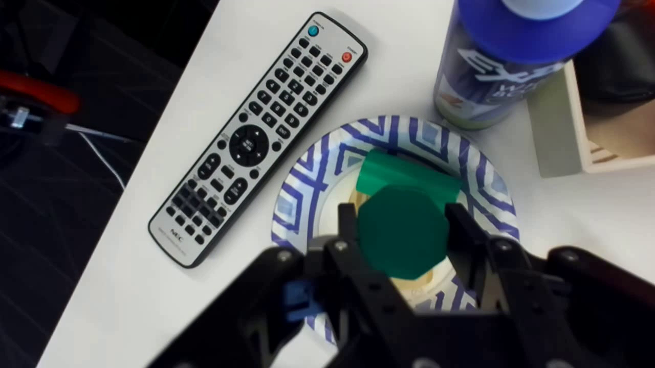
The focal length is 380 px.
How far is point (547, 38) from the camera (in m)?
0.129
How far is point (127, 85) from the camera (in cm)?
119.9
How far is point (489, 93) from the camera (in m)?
0.170
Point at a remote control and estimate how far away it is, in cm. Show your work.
Pixel: (317, 63)
Edges: (165, 252), (345, 28)
Size in pixels = √((345 - 165)² + (252 - 28)²) = 287 px
Physical size ≈ 20.7 cm
Distance from the camera = focal length × physical size / size in pixels = 380 × 20.7 / 287 = 27.4 cm
